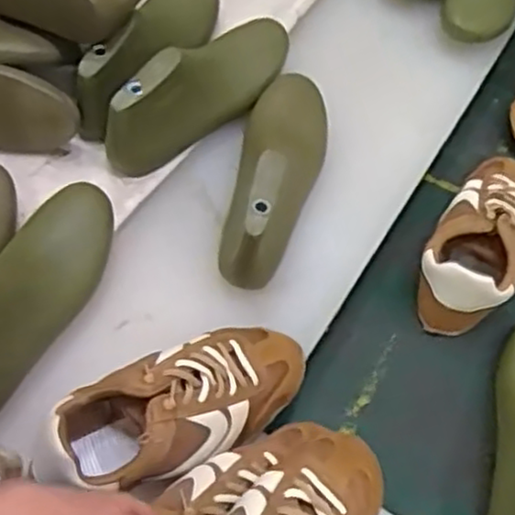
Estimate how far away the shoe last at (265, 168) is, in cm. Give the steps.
Endpoints: (298, 73), (252, 289)
Real span ≈ 22.4 cm
Span in pixels = sqrt((298 - 252)^2 + (289 - 73)^2) = 221 px
Focal length ≈ 710 px
Depth = focal length * real span / span in pixels = 710 * 22.4 / 221 = 72.0 cm
